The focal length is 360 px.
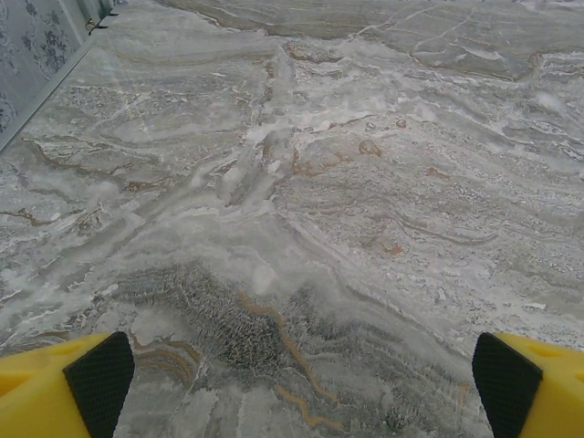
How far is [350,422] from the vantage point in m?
0.134

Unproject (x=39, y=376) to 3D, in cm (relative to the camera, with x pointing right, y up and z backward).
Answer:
(-4.8, -3.0, -6.7)

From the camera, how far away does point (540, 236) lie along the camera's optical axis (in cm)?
18.3

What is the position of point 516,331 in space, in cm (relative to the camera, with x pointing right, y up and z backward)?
(9.5, -4.9, -15.4)

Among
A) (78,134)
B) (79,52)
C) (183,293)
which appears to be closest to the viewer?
(183,293)

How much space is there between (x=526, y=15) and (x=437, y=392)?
1.179 feet

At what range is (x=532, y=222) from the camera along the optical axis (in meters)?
0.189

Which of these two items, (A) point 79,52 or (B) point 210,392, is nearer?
(B) point 210,392

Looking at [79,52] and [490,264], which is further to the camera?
[79,52]

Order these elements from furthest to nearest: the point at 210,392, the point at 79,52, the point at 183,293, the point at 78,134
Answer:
the point at 79,52 > the point at 78,134 > the point at 183,293 > the point at 210,392

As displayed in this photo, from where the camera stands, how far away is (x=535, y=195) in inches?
7.85

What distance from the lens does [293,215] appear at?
195 millimetres

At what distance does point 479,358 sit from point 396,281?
0.080 m

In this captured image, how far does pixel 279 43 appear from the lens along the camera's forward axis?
1.013ft

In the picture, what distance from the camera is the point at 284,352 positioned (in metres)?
0.151

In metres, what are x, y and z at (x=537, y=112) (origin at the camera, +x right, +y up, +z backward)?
(0.166, 0.074, -0.244)

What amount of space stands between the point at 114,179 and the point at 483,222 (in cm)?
21.2

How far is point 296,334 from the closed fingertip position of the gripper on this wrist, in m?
0.064

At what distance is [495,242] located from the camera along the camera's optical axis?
0.181 m

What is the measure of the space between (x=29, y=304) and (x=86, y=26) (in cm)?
36.8

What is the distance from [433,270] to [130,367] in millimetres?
136

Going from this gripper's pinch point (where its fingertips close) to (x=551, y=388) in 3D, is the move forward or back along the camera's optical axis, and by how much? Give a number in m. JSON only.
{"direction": "back", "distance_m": 0.028}

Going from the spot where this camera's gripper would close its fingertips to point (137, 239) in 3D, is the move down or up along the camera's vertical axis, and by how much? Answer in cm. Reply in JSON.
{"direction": "up", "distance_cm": 2.4}

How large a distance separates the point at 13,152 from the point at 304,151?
0.627 feet

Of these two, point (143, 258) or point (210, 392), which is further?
point (143, 258)

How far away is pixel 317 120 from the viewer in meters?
0.244

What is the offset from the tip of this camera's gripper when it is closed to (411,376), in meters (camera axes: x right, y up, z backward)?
(0.045, -0.028, -0.051)
